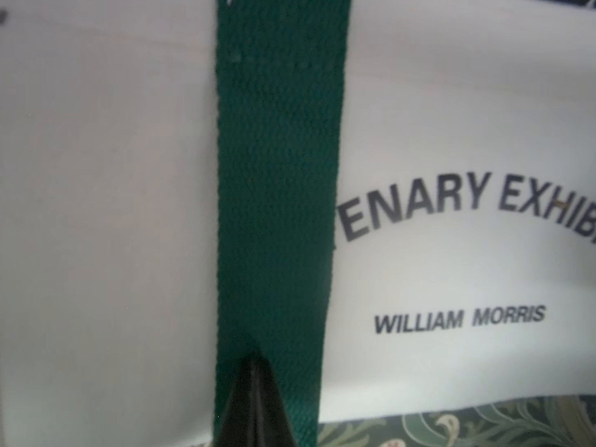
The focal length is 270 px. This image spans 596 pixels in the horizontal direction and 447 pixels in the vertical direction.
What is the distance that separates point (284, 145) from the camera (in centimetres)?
8.2

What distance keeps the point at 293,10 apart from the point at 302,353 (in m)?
0.101

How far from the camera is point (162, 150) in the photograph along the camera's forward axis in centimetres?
7.2

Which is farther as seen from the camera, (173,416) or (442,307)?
(442,307)

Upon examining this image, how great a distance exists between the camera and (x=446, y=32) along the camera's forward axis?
0.293 feet

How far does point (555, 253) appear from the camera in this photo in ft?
0.404

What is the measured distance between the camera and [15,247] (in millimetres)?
64

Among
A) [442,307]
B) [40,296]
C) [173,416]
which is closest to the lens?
[40,296]

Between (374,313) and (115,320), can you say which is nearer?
(115,320)

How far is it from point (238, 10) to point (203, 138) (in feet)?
0.107

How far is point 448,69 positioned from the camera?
0.092 metres

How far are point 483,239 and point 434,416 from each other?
7.5 centimetres

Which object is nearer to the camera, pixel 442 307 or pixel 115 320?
pixel 115 320

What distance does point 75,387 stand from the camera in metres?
0.078

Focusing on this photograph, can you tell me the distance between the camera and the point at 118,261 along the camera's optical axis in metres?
0.075

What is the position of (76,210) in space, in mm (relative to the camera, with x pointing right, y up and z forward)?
(-62, 3, 68)

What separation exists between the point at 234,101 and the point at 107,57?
3.3 centimetres

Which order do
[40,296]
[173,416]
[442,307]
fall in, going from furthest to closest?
[442,307] → [173,416] → [40,296]

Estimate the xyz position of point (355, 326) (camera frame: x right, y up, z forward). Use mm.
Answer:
(20, -36, 107)

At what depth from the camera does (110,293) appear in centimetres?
7.6

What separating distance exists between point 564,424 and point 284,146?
0.186 metres

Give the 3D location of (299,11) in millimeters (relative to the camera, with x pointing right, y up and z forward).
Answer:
(0, 54, 75)

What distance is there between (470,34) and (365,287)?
3.21 inches
